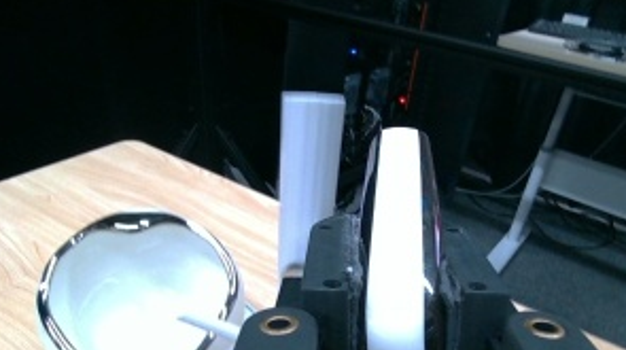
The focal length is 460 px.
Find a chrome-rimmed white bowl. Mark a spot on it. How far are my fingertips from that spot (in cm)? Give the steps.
Where the fingertips would meet: at (383, 274), depth: about 11.2 cm
Chrome-rimmed white bowl: at (143, 270), depth: about 35.3 cm
Forward = object depth - fingertip depth = 35.3 - 11.2 = 24.1 cm
Right of the fingertips: about -16.5 cm
Down from the fingertips: about 1.4 cm
Straight-line distance = sqrt(forward^2 + right^2 + down^2) = sqrt(24.1^2 + (-16.5)^2 + 1.4^2) = 29.2 cm
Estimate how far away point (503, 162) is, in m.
1.976
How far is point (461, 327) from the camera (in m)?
0.078
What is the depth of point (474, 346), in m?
0.079
